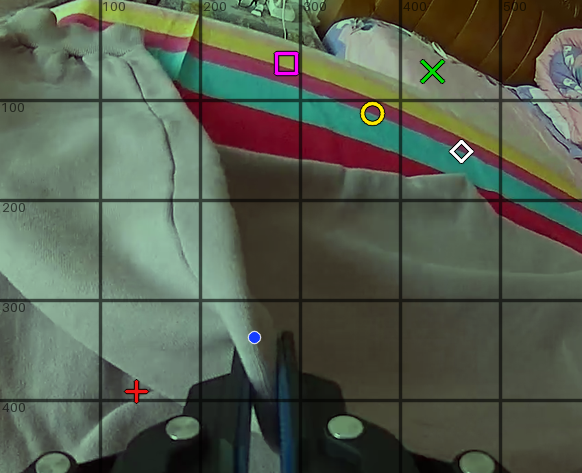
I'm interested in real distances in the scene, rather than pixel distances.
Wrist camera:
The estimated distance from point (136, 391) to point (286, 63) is 37.9cm.
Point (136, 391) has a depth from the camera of 15.6cm.
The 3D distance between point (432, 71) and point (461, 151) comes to 73.4cm.
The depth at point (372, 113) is 43.4cm.
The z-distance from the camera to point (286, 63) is 43.4cm.
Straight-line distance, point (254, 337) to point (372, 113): 37.0cm.
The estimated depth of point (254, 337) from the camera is 11.4cm.
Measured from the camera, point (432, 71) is 107.9cm away.
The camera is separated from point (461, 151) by 47.0cm.
